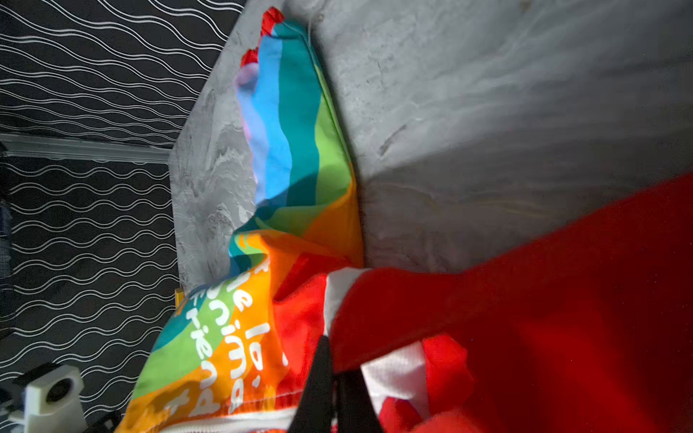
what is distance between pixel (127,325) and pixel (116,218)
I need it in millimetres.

260 millimetres.

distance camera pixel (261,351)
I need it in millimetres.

175 millimetres.

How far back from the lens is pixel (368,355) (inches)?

3.1 inches.

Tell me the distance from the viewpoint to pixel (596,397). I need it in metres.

0.084 metres.

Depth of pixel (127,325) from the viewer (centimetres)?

61.6 centimetres.

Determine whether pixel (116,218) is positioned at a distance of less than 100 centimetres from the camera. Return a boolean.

True

